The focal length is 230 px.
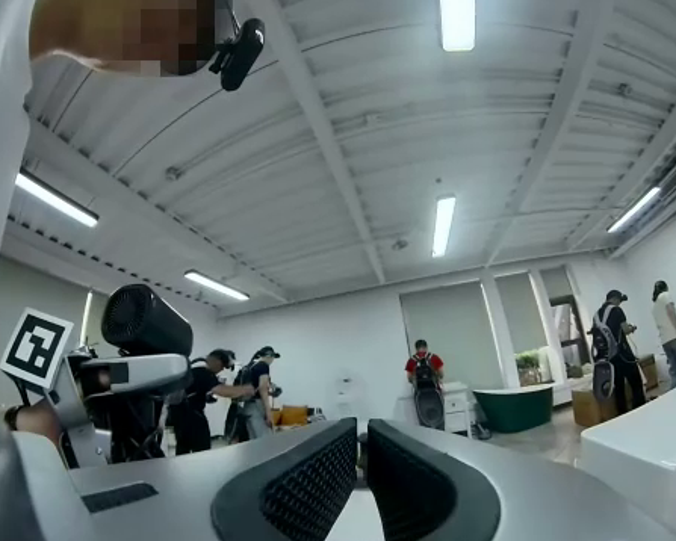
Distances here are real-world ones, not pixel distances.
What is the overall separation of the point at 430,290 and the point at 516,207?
1.974 metres

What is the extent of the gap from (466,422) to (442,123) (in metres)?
3.367

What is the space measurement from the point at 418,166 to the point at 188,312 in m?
4.539

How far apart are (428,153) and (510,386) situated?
3.426 meters

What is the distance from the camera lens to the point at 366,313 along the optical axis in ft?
12.651

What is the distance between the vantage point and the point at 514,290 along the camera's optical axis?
329.5cm

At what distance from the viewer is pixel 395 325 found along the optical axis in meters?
3.642

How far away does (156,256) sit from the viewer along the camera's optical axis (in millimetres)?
2817

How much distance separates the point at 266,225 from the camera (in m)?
2.566

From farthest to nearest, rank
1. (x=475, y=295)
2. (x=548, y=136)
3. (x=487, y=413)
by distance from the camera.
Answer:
(x=475, y=295) > (x=487, y=413) > (x=548, y=136)

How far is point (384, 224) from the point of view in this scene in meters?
2.717

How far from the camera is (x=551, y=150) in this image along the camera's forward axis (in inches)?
55.66

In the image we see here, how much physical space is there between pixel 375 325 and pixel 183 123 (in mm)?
3541

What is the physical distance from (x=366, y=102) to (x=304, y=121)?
0.458 meters

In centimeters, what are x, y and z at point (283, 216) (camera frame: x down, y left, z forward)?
(-58.3, 58.8, 246.8)

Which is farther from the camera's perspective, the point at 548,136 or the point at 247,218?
the point at 247,218

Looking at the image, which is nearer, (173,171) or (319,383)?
(173,171)

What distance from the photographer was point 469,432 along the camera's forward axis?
2.197 meters

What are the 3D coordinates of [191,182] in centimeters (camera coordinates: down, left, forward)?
(-82.5, 132.7, 189.6)

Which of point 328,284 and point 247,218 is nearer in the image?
point 247,218

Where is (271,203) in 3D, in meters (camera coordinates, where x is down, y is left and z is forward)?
(-0.678, 0.666, 2.267)

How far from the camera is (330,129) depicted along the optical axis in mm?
1543

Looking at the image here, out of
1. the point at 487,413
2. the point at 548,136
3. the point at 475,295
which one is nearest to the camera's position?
the point at 548,136
